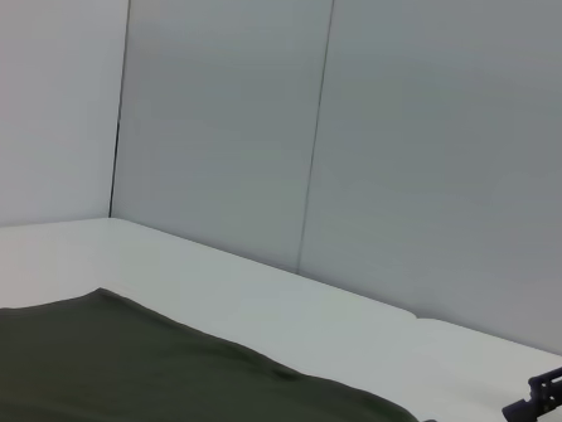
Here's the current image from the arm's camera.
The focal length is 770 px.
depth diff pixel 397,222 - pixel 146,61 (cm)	-20
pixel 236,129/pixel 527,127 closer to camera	pixel 527,127
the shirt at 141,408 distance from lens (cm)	60
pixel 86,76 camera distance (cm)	116
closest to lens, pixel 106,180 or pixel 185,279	pixel 185,279
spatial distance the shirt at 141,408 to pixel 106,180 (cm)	69
